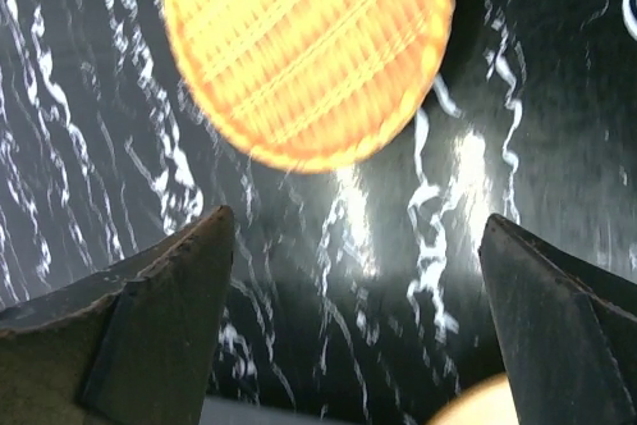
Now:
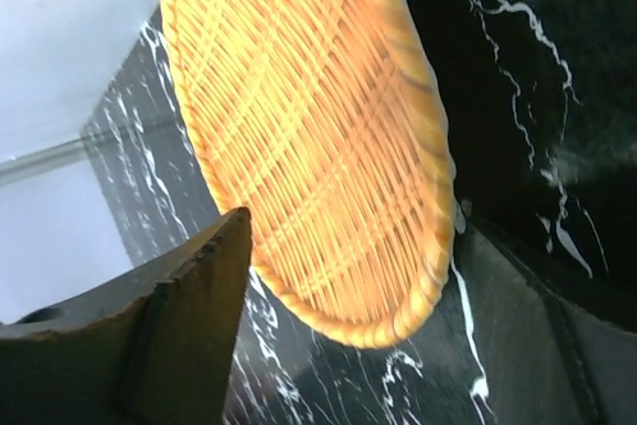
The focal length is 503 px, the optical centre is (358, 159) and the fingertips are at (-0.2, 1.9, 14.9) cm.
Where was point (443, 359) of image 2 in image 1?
[389, 183]
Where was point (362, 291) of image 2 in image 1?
[343, 123]
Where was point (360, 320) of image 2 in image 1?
[338, 146]
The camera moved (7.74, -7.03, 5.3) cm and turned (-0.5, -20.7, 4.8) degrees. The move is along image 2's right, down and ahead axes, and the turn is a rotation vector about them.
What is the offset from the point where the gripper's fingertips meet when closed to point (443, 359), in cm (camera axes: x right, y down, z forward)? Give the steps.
In image 1: (389, 183)
Lens distortion: small
Without the rotation = (389, 183) rotated by (0.5, 20.7, -4.8) degrees = (586, 170)
Shift in y = 170 - 359 = -189 px
Pixels from centre = 170 - 159 = 11 px
Depth = (focal length * move down - pixels from centre * move ahead) / shift = (503 * (-7.03) - 11 * 5.3) / (-189) = (-3536.09 - 58.3) / (-189) = -3594.39 / (-189) = 19.0 cm
Right of the camera = (x - centre x) * depth / focal length = (443 - 358) * 19.0 / 503 = 3.2 cm
Down from the camera = (y - centre y) * depth / focal length = (359 - 159) * 19.0 / 503 = 7.6 cm
Offset = (right, down, depth) - fingertips = (3.2, 7.6, 19.0) - (-0.2, 1.9, 14.9) = (3.4, 5.7, 4.1) cm
Between the fingers? no
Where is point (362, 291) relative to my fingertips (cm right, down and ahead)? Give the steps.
In image 1: (343, 123)
Lens distortion: small
Without the rotation = (343, 123) rotated by (0.5, 20.7, -4.8) degrees = (527, 110)
Shift in y = 110 - 291 = -181 px
Pixels from centre = 110 - 159 = -49 px
Depth = (focal length * move down - pixels from centre * move ahead) / shift = (503 * (-7.03) - (-49) * 5.3) / (-181) = (-3536.09 - (-259.7)) / (-181) = -3276.39 / (-181) = 18.1 cm
Right of the camera = (x - centre x) * depth / focal length = (362 - 358) * 18.1 / 503 = 0.1 cm
Down from the camera = (y - centre y) * depth / focal length = (291 - 159) * 18.1 / 503 = 4.7 cm
Offset = (right, down, depth) - fingertips = (0.1, 4.7, 18.1) - (-0.2, 1.9, 14.9) = (0.3, 2.8, 3.2) cm
Between the fingers? no
